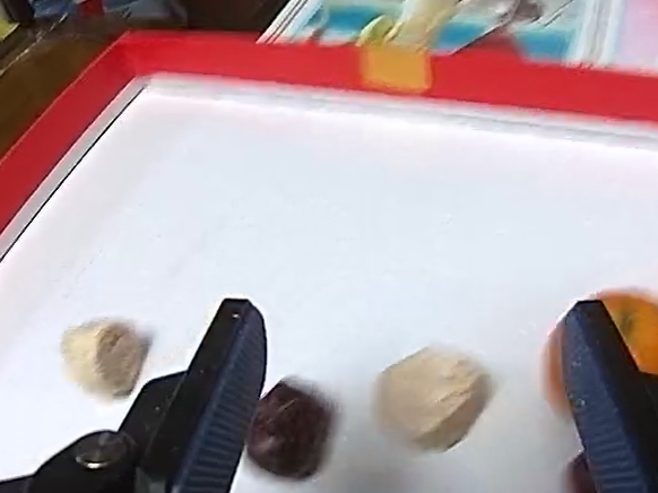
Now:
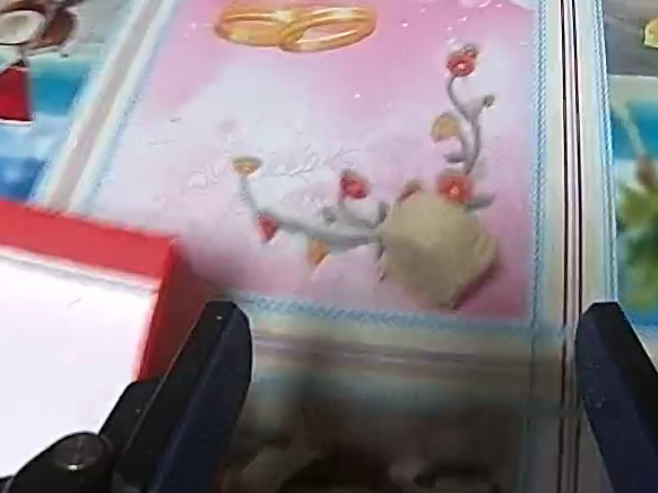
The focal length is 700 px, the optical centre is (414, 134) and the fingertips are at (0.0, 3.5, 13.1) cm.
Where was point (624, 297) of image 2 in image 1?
out of view
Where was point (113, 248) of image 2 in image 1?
out of view
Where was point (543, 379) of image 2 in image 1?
out of view
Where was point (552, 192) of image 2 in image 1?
out of view
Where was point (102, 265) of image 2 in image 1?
out of view
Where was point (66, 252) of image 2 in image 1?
[648, 115]
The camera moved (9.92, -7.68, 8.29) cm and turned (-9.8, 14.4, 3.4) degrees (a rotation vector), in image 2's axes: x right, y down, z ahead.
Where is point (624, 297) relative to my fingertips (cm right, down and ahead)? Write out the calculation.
In image 1: out of view, so can't triangulate
Depth ≈ 16.6 cm
Right of the camera ≈ 5.3 cm
Down from the camera ≈ 4.1 cm
Offset = (right, down, depth) − fingertips = (5.3, 4.1, 16.6) − (0.0, 3.5, 13.1) = (5.3, 0.6, 3.5) cm
Between the fingers? no
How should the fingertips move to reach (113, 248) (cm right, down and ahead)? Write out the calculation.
In image 1: out of view, so can't triangulate
Depth ≈ 14.1 cm
Right of the camera ≈ -6.6 cm
Down from the camera ≈ 2.5 cm
Offset = (right, down, depth) − fingertips = (-6.6, 2.5, 14.1) − (0.0, 3.5, 13.1) = (-6.6, -1.0, 1.0) cm
Between the fingers? no
